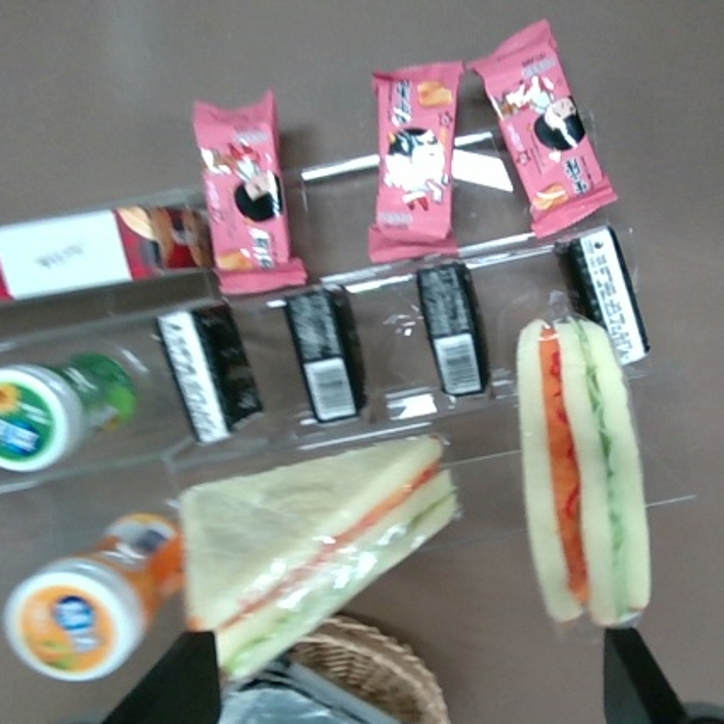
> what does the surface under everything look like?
a plain grayish-brown surface
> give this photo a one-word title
snacks
> From the camera, how far is the sandwich at [583, 474]?
Approximately 29.6 cm.
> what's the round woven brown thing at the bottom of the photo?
a wicker basket
> Alignment to the sandwich at [583, 474], two components please: lateral and vertical.
6.5 cm to the right, 0.6 cm up.
